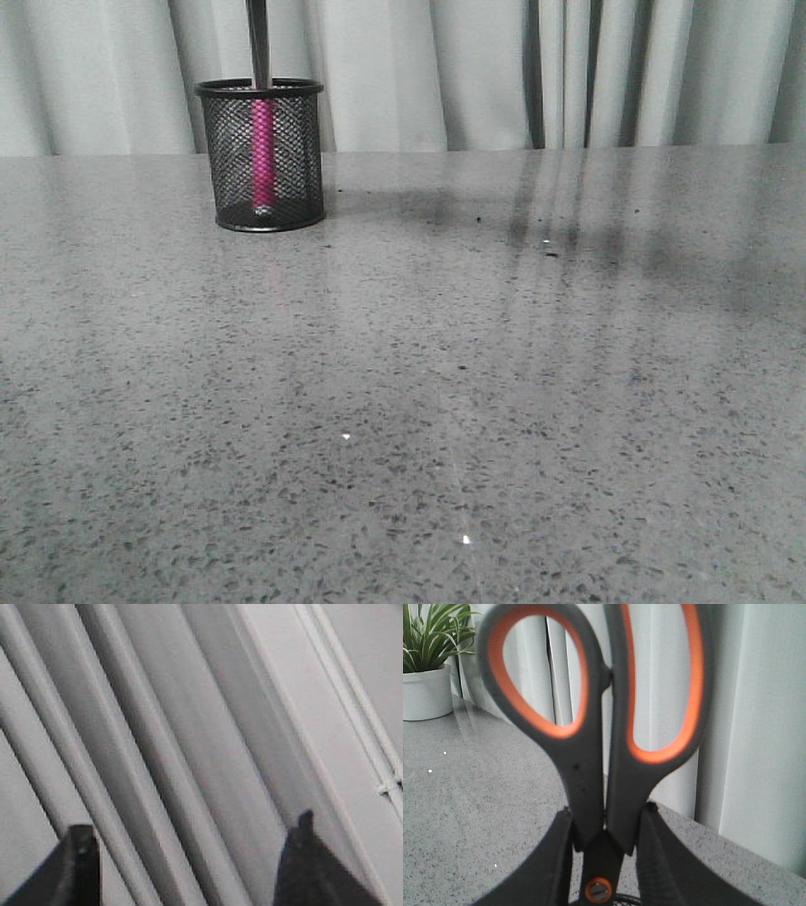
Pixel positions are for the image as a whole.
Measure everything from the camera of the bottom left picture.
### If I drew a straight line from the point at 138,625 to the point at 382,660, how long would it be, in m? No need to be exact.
Somewhere around 0.55 m.

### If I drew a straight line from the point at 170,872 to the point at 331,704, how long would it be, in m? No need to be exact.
Somewhere around 0.45 m.

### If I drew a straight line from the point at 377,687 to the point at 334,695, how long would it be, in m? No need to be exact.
Somewhere around 0.13 m.

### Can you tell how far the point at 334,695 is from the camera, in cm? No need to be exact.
The camera is 114 cm from the point at 334,695.

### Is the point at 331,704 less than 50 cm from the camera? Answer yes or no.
No.

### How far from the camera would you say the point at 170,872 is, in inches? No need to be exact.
I'd say 34 in.

